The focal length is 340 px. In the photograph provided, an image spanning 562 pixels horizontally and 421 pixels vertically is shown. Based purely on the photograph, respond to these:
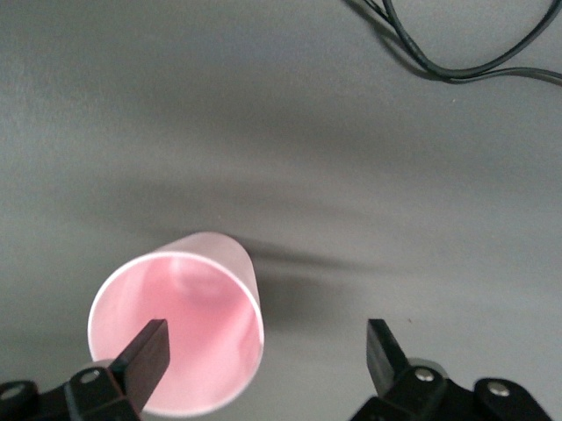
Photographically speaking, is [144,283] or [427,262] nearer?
[144,283]

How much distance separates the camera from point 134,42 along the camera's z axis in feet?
0.676

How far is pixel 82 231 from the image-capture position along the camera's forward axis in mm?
222

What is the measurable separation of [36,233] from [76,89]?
0.098 metres

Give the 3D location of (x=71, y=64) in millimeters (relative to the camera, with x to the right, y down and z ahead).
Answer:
(-130, -90, 206)

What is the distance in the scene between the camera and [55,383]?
239 mm

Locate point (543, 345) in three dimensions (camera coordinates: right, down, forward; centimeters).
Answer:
(19.3, 9.9, 25.0)

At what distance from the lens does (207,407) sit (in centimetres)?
15.1

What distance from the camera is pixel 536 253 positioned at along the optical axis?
23.9 centimetres

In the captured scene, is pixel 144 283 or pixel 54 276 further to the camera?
pixel 54 276

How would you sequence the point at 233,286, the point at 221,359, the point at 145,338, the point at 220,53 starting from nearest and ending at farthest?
the point at 145,338
the point at 221,359
the point at 220,53
the point at 233,286

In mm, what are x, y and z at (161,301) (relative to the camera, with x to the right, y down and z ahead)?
(-74, 54, 205)

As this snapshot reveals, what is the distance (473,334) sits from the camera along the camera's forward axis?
0.809 ft

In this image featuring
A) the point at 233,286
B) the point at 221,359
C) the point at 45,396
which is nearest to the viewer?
the point at 45,396

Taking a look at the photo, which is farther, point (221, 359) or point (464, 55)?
point (464, 55)

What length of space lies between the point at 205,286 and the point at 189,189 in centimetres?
6.6

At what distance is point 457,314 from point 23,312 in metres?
0.302

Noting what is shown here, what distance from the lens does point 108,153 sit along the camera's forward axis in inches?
8.47

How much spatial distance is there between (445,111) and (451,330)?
155 millimetres

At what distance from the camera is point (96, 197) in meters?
0.219

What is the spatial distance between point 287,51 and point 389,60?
65 mm

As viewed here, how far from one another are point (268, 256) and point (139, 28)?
16.4 centimetres

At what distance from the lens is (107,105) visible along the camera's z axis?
0.211m
